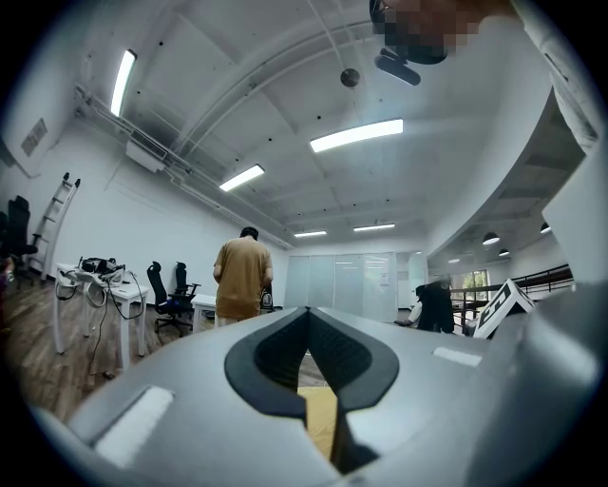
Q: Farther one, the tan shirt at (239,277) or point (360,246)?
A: point (360,246)
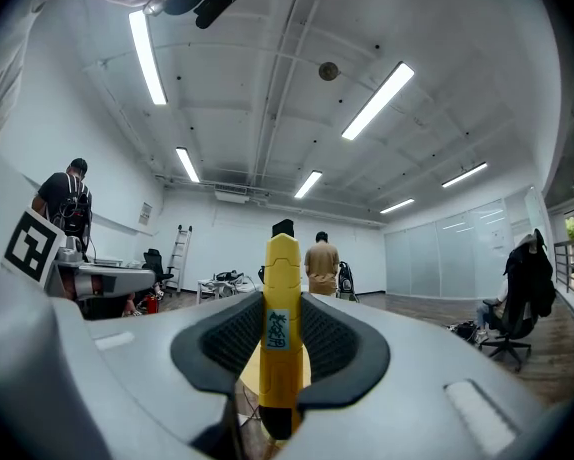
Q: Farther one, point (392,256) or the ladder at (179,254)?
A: point (392,256)
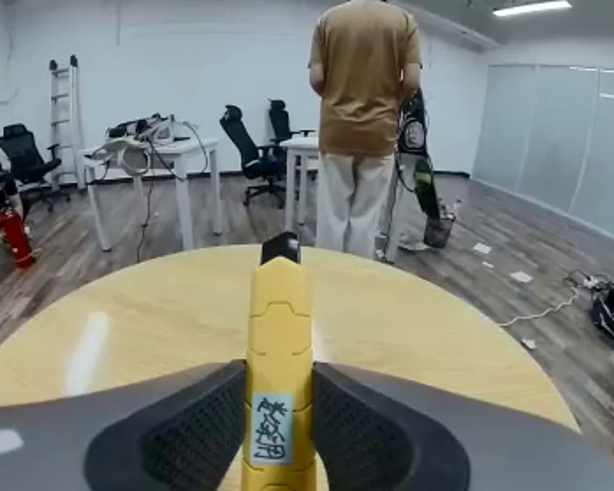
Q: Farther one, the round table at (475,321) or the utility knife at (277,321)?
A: round table
